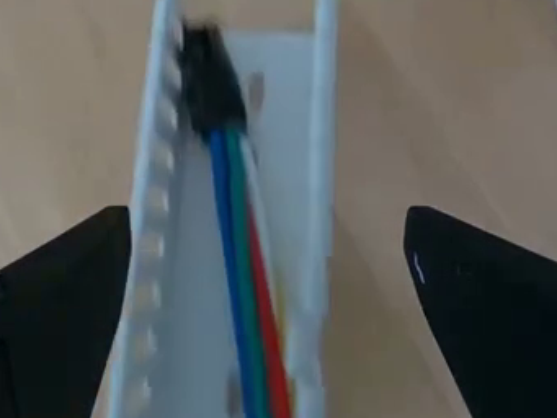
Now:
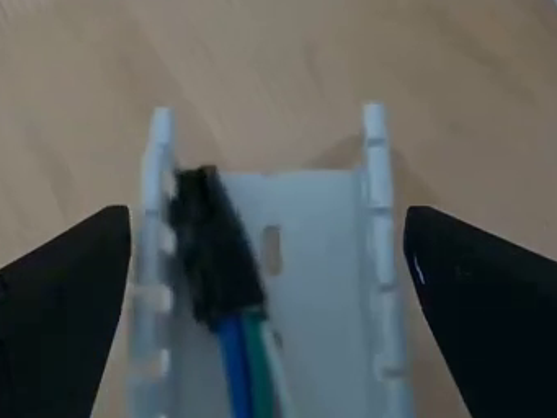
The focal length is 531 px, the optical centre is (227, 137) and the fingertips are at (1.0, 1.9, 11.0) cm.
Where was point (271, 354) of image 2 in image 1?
[248, 163]
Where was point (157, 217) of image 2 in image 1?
[164, 51]
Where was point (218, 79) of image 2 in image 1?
out of view
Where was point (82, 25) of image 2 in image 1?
out of view
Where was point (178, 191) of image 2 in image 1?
[184, 39]
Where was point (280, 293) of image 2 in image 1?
[259, 125]
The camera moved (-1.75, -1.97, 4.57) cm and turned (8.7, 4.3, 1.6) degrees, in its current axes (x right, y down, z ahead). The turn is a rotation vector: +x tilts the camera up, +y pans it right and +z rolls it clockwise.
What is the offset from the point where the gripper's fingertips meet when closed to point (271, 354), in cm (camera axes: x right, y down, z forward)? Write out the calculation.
In image 1: (248, 163)
Lens distortion: small
With the camera's turn undone = (248, 163) rotated by (-8.7, -4.3, -1.6) degrees = (210, 245)
Disparity in y = 245 − 354 = -109 px
Pixels from centre = 245 − 137 = 108 px
Depth = (focal length × move down − pixels from centre × move ahead) ÷ disparity = (531 × (-1.97) − 108 × 4.57) ÷ (-109) = (-1046.07 − 493.56) ÷ (-109) = -1539.63 ÷ (-109) = 14.1 cm
Right of the camera = (x − centre x) × depth ÷ focal length = (271 − 227) × 14.1 ÷ 531 = 1.2 cm
Down from the camera = (y − centre y) × depth ÷ focal length = (354 − 137) × 14.1 ÷ 531 = 5.8 cm
From the fingertips = (right, down, depth) − fingertips = (1.2, 5.8, 14.1) − (1.0, 1.9, 11.0) = (0.2, 3.9, 3.1) cm
Between the fingers? no
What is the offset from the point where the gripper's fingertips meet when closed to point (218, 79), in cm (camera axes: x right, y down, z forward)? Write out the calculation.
In image 1: out of view, so can't triangulate
Estimated depth ≈ 16.9 cm
Right of the camera = (x − centre x) × depth ÷ focal length = (218 − 227) × 16.9 ÷ 531 = -0.3 cm
Down from the camera = (y − centre y) × depth ÷ focal length = (79 − 137) × 16.9 ÷ 531 = -1.8 cm
From the fingertips = (right, down, depth) − fingertips = (-0.3, -1.8, 16.9) − (1.0, 1.9, 11.0) = (-1.3, -3.7, 5.9) cm
Between the fingers? no
